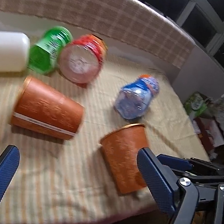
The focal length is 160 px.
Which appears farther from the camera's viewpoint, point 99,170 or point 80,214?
point 99,170

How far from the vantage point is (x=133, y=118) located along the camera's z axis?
1.125 feet

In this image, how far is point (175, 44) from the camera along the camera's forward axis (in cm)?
51.3

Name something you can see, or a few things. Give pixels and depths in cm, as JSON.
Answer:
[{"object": "red-orange cup", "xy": [83, 61], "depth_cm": 28.2}, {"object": "white cup", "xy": [0, 55], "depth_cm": 19.0}, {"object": "green cup", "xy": [49, 49], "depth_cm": 24.8}, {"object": "checked ledge", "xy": [50, 0], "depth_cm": 28.3}, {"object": "blue bottle", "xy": [136, 96], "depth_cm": 28.8}]

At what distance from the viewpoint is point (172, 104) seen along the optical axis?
50.8 centimetres

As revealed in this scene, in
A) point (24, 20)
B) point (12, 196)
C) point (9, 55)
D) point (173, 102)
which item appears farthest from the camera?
point (173, 102)

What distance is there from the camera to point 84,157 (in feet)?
0.733

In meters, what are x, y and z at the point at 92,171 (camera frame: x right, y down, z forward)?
(-0.025, 0.086, 0.216)

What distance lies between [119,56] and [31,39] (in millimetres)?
273

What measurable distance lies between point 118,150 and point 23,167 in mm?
126

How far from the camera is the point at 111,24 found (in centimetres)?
39.0

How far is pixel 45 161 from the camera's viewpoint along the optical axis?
0.187 m

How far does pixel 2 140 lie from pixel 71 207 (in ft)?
0.409

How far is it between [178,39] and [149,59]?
138mm

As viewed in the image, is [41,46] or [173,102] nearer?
[41,46]

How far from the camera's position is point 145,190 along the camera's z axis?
244 millimetres

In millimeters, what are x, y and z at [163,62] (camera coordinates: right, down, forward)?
(207, -183, 573)

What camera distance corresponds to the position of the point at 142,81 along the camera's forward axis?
335mm
